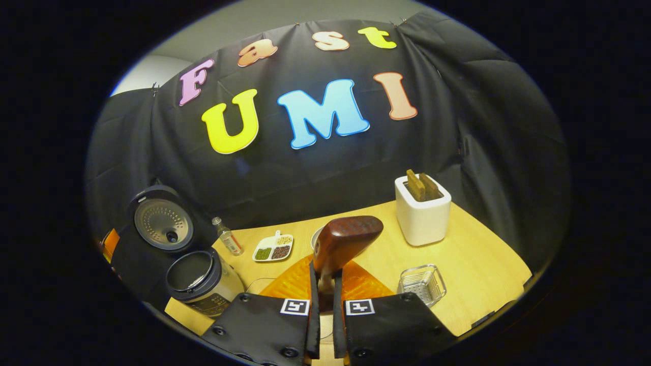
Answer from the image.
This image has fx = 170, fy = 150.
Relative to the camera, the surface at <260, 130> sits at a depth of 0.69 metres.
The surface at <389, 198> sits 0.78 metres from the camera.
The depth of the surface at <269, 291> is 0.08 metres.
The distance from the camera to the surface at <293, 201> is 0.78 metres.
